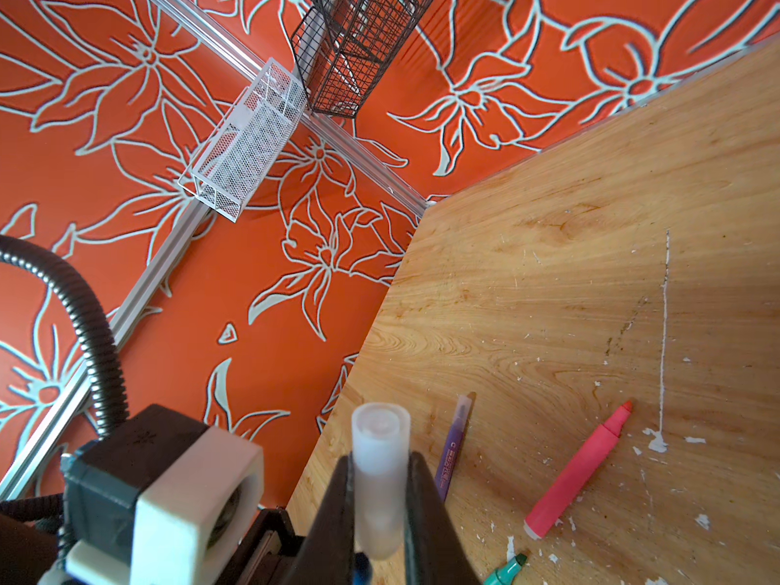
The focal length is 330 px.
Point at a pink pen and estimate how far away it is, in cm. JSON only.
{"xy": [555, 500], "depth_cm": 25.1}
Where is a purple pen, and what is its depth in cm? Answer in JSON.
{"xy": [455, 435], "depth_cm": 36.8}
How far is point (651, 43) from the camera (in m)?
0.376
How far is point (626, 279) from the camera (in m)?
0.305
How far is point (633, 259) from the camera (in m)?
0.307
